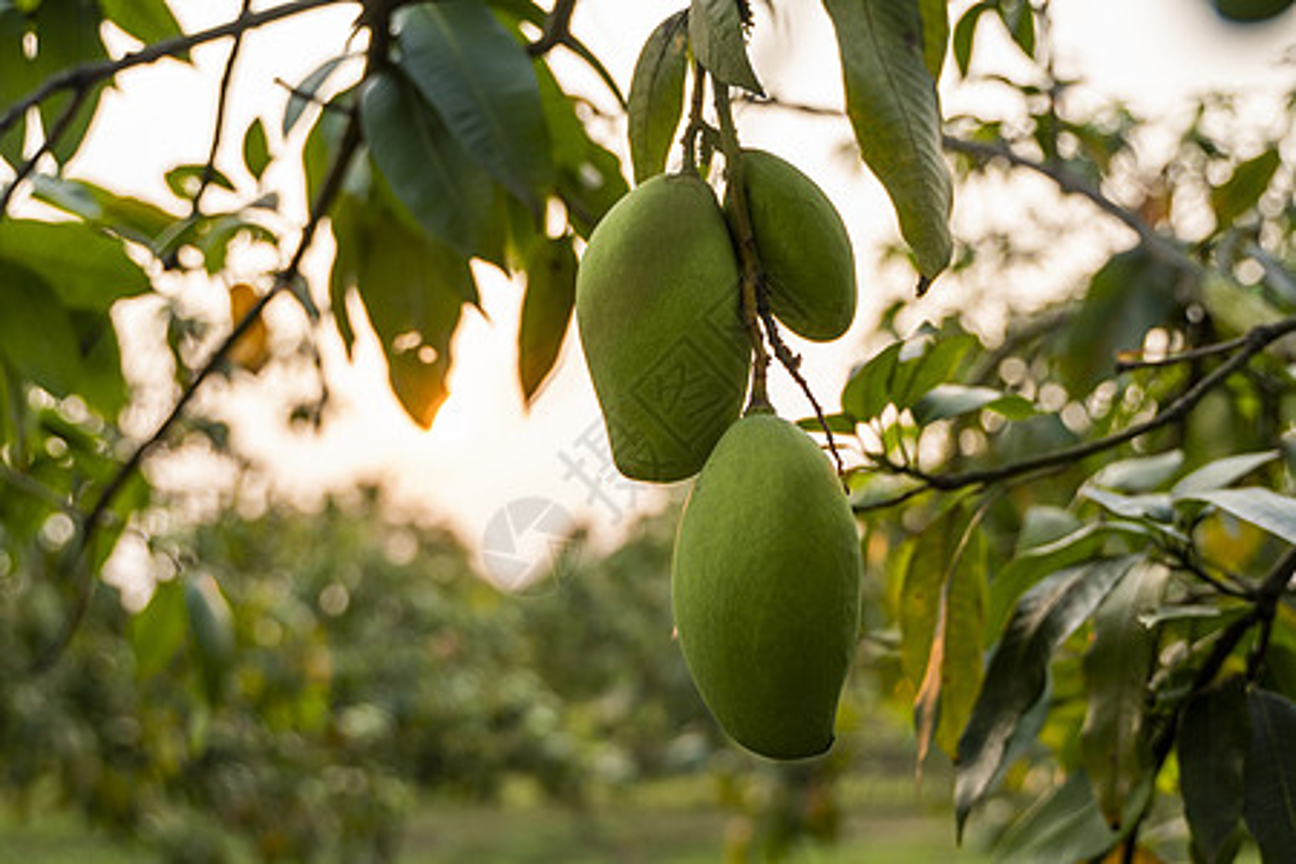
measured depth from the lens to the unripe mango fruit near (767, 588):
66.3 cm
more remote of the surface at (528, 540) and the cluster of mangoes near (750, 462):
the surface at (528, 540)
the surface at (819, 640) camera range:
66.4 cm
